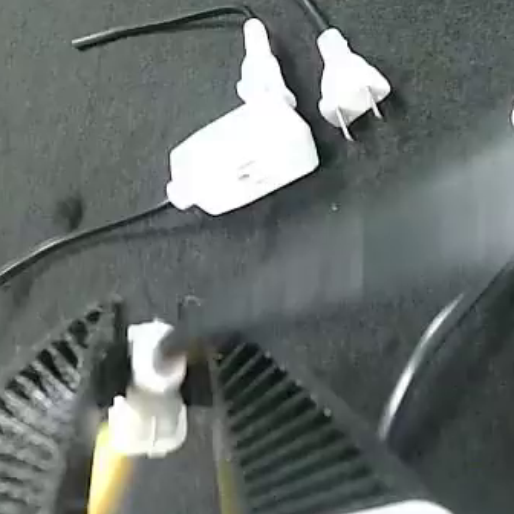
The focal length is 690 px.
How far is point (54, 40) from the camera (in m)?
0.394
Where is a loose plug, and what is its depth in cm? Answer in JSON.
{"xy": [352, 77], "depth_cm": 24.5}
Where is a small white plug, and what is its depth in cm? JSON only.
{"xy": [150, 383], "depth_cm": 12.4}
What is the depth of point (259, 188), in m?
0.256
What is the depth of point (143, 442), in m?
0.131
